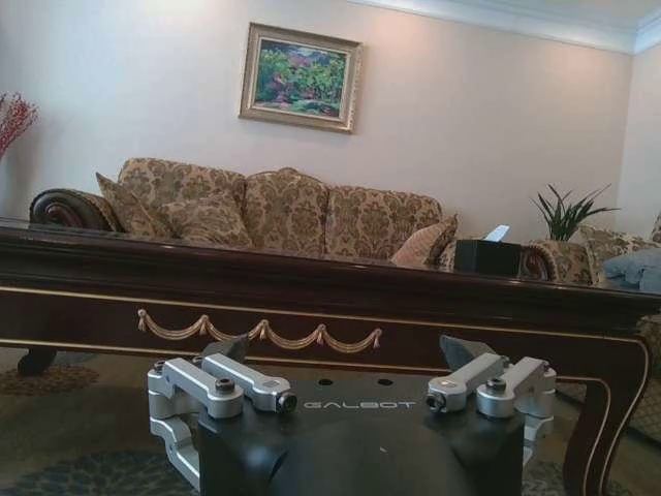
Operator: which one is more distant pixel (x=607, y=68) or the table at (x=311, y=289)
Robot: Pixel (x=607, y=68)
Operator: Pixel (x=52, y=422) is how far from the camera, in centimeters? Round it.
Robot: 107 cm
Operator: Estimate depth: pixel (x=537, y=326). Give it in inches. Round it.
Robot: 33 in
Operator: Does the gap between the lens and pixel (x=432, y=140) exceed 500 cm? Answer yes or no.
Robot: No
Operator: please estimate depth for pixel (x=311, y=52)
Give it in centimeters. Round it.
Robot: 287 cm
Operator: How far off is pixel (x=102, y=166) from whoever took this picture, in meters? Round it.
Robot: 2.71 m
